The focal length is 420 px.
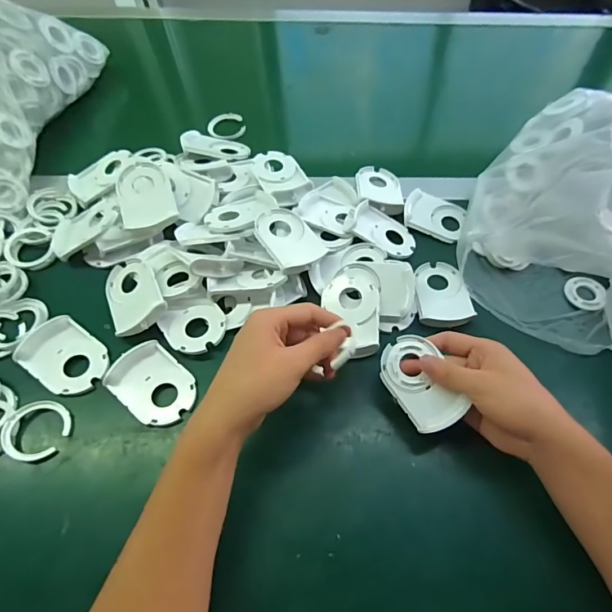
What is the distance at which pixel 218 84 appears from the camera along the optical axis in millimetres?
1956

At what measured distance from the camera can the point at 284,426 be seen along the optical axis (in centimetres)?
37.3

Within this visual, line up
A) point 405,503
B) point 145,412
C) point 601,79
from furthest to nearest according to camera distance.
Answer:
point 601,79
point 145,412
point 405,503

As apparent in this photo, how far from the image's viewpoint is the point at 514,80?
1926 millimetres

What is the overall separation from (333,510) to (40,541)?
23.4 cm

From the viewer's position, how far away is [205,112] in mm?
1996

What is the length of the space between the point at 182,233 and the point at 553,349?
1.325 feet

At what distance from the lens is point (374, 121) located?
8.057 ft

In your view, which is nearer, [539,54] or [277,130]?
[539,54]

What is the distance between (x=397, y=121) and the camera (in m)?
2.398

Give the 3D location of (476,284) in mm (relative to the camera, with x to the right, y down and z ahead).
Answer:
(187, -24, 439)

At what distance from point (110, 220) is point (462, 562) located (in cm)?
47.4

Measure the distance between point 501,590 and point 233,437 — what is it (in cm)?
23.7

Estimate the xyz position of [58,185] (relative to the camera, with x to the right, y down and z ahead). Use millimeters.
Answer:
(-304, -149, 559)

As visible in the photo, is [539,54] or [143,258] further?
[539,54]

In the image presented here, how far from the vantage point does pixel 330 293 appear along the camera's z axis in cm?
42.4

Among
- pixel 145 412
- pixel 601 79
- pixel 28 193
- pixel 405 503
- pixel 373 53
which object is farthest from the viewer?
pixel 373 53

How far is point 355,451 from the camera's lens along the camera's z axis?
365 mm

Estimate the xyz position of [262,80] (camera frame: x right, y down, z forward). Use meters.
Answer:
(-0.195, -1.067, 2.046)

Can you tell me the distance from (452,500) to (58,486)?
1.086ft

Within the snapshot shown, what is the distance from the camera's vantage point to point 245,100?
206.5cm

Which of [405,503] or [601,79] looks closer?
[405,503]

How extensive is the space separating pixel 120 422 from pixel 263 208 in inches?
10.52
